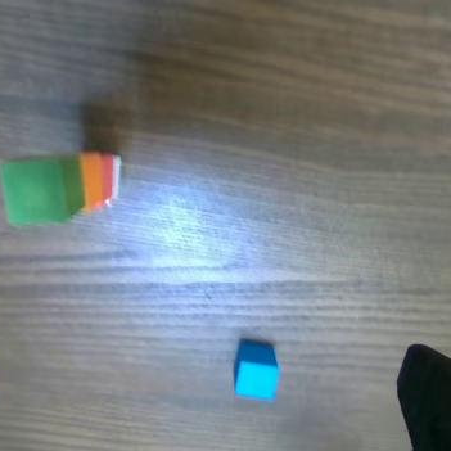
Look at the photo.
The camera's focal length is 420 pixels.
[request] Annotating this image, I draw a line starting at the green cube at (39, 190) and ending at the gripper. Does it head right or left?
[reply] right
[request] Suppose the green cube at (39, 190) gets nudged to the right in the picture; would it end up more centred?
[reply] yes
